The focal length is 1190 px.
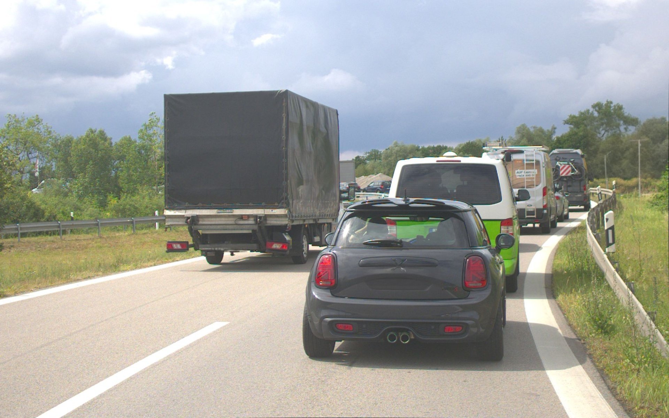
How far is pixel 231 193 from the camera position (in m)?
21.1

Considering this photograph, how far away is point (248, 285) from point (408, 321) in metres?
8.91

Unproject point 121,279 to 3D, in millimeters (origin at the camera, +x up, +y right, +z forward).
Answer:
(-1233, -3515, 19920)

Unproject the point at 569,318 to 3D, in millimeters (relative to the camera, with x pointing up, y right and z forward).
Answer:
(-1324, 2778, 13958)

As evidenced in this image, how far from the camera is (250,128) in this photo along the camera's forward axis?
2110cm

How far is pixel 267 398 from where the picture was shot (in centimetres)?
874

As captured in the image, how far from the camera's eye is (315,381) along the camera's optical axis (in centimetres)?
953

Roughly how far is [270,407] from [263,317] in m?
5.79

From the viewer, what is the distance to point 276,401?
8574mm

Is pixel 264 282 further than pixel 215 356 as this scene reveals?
Yes

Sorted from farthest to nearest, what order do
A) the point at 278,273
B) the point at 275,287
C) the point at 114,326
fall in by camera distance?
the point at 278,273 → the point at 275,287 → the point at 114,326

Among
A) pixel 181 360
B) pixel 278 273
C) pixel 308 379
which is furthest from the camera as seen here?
pixel 278 273

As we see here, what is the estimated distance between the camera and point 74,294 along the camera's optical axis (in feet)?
57.1

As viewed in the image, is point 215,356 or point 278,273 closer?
point 215,356

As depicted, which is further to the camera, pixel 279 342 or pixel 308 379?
pixel 279 342

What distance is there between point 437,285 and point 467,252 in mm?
367

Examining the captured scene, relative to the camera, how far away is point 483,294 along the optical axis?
32.6ft

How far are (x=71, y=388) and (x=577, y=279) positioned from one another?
1068cm

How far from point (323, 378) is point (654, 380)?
2.59m

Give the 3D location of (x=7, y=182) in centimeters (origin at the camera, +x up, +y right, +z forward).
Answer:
(51, -747, 2749)

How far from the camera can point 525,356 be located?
1082 centimetres

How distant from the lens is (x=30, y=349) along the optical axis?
1137cm

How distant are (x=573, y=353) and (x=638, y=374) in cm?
147
